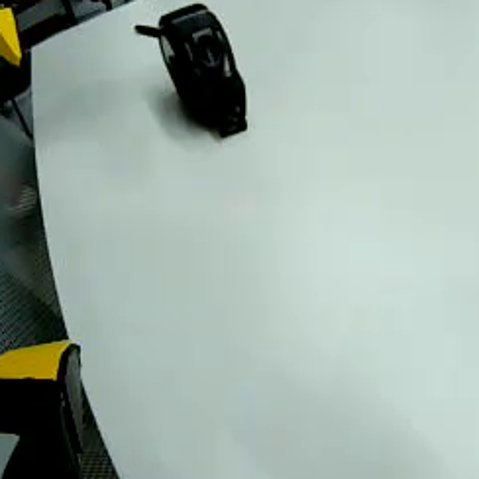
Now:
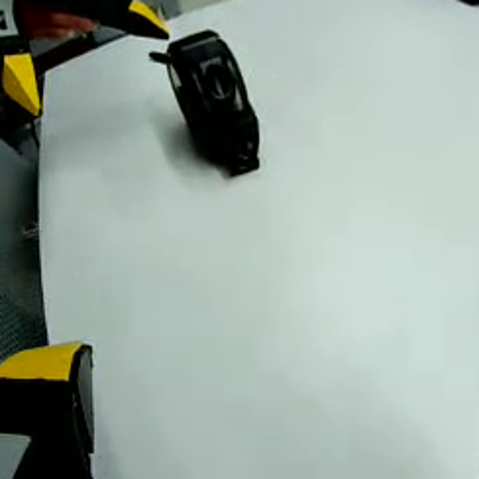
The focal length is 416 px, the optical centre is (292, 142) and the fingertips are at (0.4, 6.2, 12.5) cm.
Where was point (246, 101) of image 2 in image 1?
[234, 68]
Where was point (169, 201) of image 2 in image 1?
[162, 165]
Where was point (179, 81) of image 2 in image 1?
[171, 50]
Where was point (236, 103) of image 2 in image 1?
[225, 70]
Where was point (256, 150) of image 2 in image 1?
[244, 113]
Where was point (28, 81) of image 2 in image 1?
[10, 35]
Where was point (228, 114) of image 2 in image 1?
[218, 80]
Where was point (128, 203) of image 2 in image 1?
[122, 169]
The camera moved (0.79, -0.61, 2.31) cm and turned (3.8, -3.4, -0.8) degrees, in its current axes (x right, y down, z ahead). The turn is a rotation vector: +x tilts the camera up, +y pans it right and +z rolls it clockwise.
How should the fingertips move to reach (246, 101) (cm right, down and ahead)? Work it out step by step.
Match in image 1: (234, 68)
Lens distortion: small
Without the rotation = (234, 68) rotated by (-3.8, 3.4, 0.8) degrees = (260, 96)
Parallax in x = 260 - 246 = 14 px
Pixels from centre = 260 - 292 = -32 px
Depth = (focal length * move right - pixels from centre * move ahead) / parallax = (416 * 0.79 - (-32) * 2.31) / 14 = (328.64 - (-73.92)) / 14 = 402.56 / 14 = 28.8 cm
Right of the camera = (x - centre x) * depth / focal length = (246 - 292) * 28.8 / 416 = -3.2 cm
Down from the camera = (y - centre y) * depth / focal length = (101 - 142) * 28.8 / 416 = -2.8 cm
From the fingertips = (right, down, depth) - fingertips = (-3.2, -2.8, 28.8) - (0.4, 6.2, 12.5) = (-3.6, -9.0, 16.3) cm
If I closed now, would that point be between the fingertips? no
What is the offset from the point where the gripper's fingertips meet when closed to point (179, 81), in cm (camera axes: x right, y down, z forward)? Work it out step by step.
Match in image 1: (171, 50)
Lens distortion: too large to triangulate
Estimated depth ~ 29.3 cm
Right of the camera ~ -8.2 cm
Down from the camera ~ -4.5 cm
From the fingertips = (right, down, depth) - fingertips = (-8.2, -4.5, 29.3) - (0.4, 6.2, 12.5) = (-8.6, -10.7, 16.8) cm
If I closed now, would that point be between the fingertips? no
